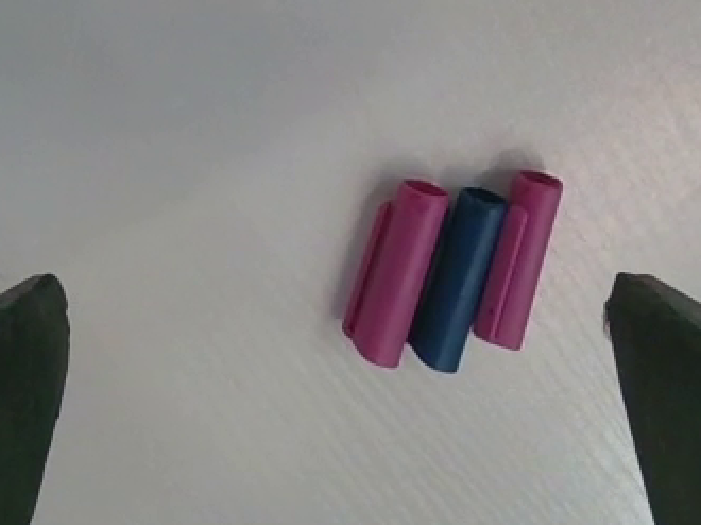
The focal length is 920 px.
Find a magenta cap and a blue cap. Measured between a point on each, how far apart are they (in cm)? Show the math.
Magenta cap: pixel (404, 230), depth ≈ 19.7 cm
Blue cap: pixel (474, 226), depth ≈ 19.9 cm
Difference across the image ≈ 1.5 cm
Depth difference = 19.9 - 19.7 = 0.2 cm
Straight-line distance = √(difference across the image² + depth difference²) = √(1.5² + 0.2²) = 1.5 cm
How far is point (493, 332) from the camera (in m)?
0.207
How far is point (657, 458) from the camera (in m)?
0.128
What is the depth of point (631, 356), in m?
0.139
